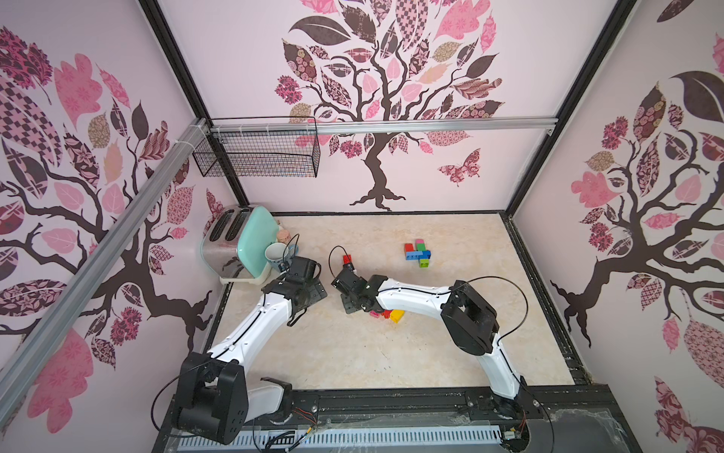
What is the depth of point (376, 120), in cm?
94.2
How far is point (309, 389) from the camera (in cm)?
79.6
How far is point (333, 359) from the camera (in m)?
0.841
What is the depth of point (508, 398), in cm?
63.0
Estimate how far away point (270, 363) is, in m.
0.837
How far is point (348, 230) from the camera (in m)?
1.177
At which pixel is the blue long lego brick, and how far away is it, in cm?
(418, 255), 105.6 cm
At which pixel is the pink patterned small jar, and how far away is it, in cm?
(283, 236), 101.1 cm
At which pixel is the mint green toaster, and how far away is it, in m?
(234, 242), 0.897 m
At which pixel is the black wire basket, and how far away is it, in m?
(289, 147), 0.960 m
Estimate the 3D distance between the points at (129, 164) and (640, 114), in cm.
124.8
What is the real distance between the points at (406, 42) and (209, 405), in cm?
94.9
